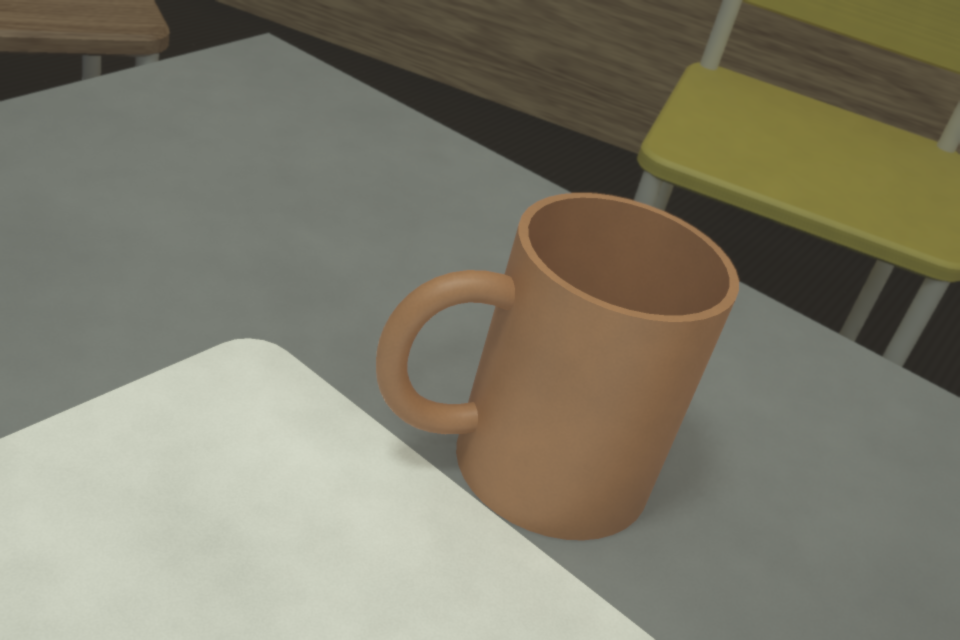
Say which is nearer to the lens: the mug located at <573, 361> or the point at <641, 293>.
Answer: mug located at <573, 361>
Say which is nearer to the lens: the point at <803, 634> or the point at <355, 212>.
Answer: point at <803, 634>
Say which is nearer to the lens: the point at <561, 83> or the point at <843, 432>.
Answer: point at <843, 432>
Say which is nearer to the lens: the point at <488, 293> or the point at <724, 362>.
Answer: point at <488, 293>
If you stretched a string from the mug located at <573, 361> straight to the point at <561, 83>, how long would it be (cm)? Round it. Digits only.
Answer: 225
I want to know how far the point at <803, 634> is from the point at <724, 362>. (Unit: cm) Round it. Digits only.
Answer: 14
Calculate the distance from the point at <488, 293> to the point at <641, 293>. (Unit: cm) Round it. Digits only.
Answer: 7
